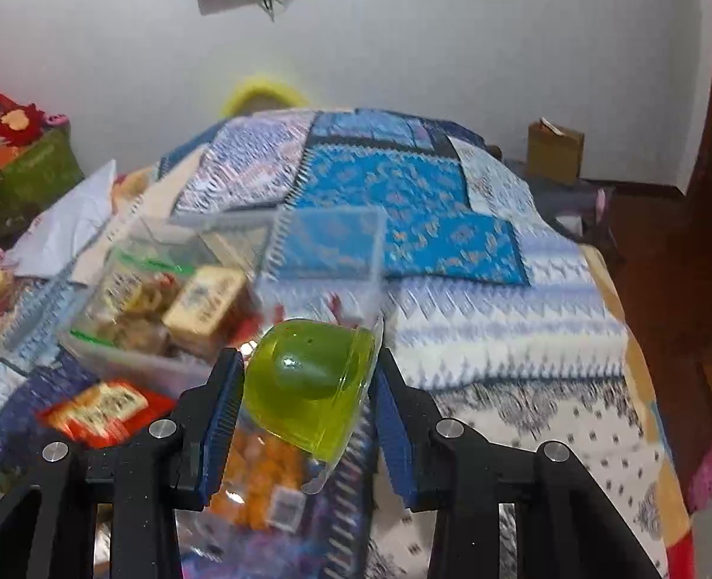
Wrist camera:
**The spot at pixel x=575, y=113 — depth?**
120.3 cm.

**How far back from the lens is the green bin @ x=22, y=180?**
97.4 cm.

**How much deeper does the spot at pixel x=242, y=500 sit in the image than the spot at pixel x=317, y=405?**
6.8 cm.

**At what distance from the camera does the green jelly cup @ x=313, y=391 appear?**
10.7 cm.

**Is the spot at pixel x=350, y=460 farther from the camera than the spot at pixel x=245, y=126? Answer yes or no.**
No.

